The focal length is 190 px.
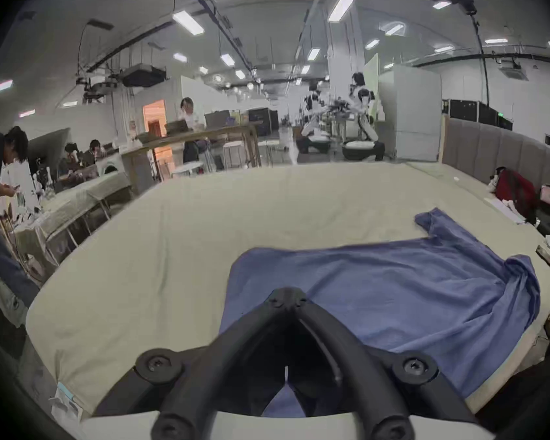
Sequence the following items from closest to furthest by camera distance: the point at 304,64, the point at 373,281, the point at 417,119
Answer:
the point at 373,281, the point at 417,119, the point at 304,64

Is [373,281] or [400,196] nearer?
[373,281]

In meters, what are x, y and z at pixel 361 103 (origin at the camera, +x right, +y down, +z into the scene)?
(1.325, -1.797, 2.304)

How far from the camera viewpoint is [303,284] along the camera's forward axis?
0.301 m

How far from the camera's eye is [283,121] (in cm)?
712.0

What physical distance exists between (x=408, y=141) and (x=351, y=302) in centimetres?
344.9

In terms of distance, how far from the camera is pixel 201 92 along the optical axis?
6412 millimetres

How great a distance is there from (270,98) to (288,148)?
4.329 m

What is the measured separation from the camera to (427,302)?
0.694 ft

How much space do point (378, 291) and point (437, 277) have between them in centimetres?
12.2

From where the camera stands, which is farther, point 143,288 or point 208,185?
point 208,185

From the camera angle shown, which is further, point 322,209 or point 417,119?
point 417,119

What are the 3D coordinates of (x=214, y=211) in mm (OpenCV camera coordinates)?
(-197, -26, 590)

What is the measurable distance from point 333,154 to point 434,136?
2050 mm

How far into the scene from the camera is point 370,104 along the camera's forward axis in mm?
2358

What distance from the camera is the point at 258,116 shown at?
7049mm

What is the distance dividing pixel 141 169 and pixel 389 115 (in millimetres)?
4109

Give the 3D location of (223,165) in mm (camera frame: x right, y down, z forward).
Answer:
(-848, -883, 2896)

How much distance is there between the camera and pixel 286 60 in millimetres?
5985

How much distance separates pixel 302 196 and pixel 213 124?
180.0 cm

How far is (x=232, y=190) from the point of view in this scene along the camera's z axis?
2.471 ft

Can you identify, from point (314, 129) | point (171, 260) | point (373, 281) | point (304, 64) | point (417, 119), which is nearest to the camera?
point (373, 281)

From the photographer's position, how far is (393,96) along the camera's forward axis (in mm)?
2245
